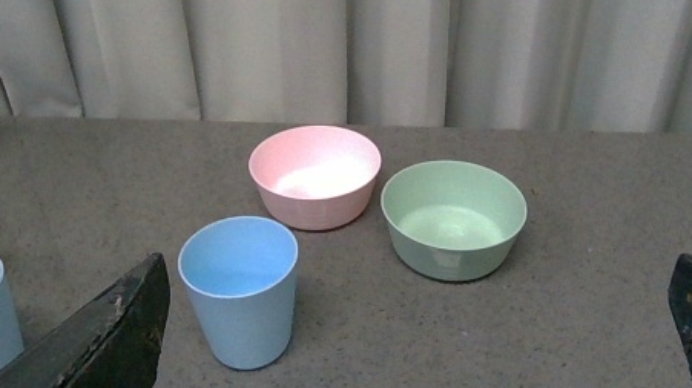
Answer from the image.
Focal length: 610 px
### From end to end, how long is the cup at (238,264)? (in inches) Use a full sentence.
The maximum extent of the cup at (238,264) is roughly 4.0 inches.

### how wide the cup at (238,264) is? (in inches) Use a full sentence.
A gripper closing on the cup at (238,264) needs an opening of about 2.6 inches.

